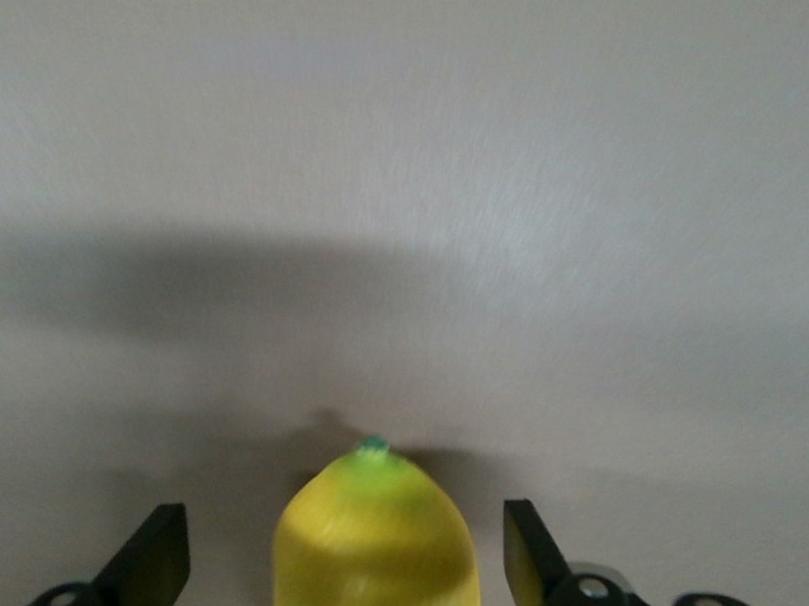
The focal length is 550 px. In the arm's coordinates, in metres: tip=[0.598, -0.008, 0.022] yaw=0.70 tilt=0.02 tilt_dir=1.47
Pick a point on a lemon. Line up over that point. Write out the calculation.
Lemon: at (374, 556)
Spot straight below the gripper: (346, 509)
Offset right in the image ≈ 0.008 m
Offset up in the image ≈ 0.003 m
Image right, in the arm's axes = (cos(yaw), sin(yaw)) = (cos(0.70), sin(0.70)) = (0.765, 0.644)
Image up, in the arm's axes = (-sin(yaw), cos(yaw)) = (-0.644, 0.765)
Move = offset right · image right + offset up · image up = 0.008 · (0.765, 0.644) + 0.003 · (-0.644, 0.765) = (0.004, 0.007) m
Target = tip + move = (0.598, -0.008) + (0.004, 0.007) = (0.602, -0.001) m
Length of the move = √(0.004² + 0.007²) = 0.008 m
Lined up to begin with (within 0.02 m)? 0.008 < 0.02, so yes
